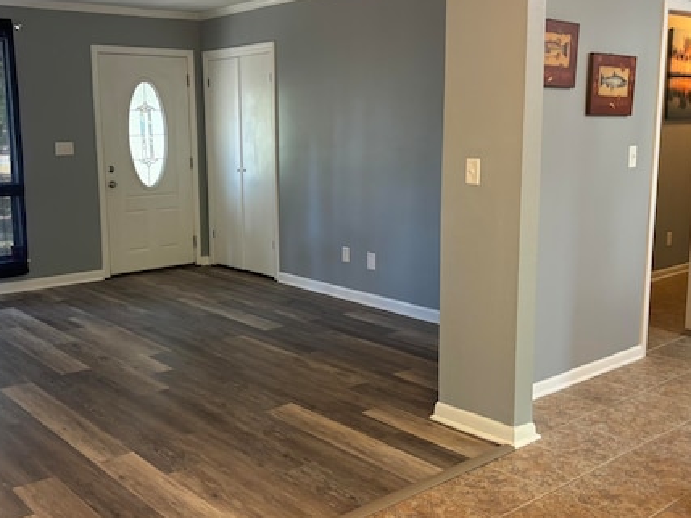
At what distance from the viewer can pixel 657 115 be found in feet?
13.4

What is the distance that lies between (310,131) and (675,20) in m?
3.07

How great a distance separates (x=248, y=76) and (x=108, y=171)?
60.0 inches

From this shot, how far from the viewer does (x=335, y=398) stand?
3.77m

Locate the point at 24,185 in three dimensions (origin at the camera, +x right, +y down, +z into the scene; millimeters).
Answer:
(-2655, -606, 5835)

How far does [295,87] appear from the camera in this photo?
5898 millimetres

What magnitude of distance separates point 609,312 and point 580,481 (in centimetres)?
137

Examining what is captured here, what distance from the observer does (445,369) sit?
345 cm

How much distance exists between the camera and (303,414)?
11.7 feet

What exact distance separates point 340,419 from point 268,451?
47cm

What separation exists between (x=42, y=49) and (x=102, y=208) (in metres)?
1.44

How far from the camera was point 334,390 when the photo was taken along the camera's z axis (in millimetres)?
3883

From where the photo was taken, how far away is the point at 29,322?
5071 millimetres

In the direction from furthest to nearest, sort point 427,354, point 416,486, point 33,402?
1. point 427,354
2. point 33,402
3. point 416,486

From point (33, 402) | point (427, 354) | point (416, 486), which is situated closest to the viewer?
point (416, 486)

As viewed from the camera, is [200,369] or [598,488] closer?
[598,488]

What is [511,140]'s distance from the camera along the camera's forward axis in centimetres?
303

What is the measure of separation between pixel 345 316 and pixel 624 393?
2.04 metres

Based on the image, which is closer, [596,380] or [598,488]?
[598,488]

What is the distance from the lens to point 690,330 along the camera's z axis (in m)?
4.95

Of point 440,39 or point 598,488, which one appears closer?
point 598,488

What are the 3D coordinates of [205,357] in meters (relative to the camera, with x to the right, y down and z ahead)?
(-0.85, 0.60, 4.38)

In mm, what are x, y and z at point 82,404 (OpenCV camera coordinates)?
(-1341, 745, 3649)
